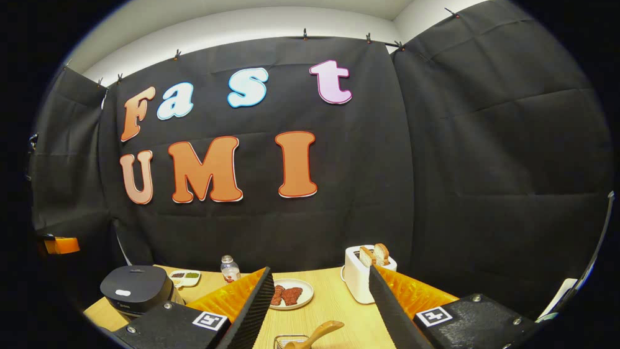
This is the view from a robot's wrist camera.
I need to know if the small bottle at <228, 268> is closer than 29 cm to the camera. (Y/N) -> N
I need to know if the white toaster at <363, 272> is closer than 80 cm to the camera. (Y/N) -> Y
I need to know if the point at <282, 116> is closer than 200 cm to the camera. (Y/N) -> Y
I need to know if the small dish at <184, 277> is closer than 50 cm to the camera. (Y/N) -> N
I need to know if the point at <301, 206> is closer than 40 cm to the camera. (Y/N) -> N
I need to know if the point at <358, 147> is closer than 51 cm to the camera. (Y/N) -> N
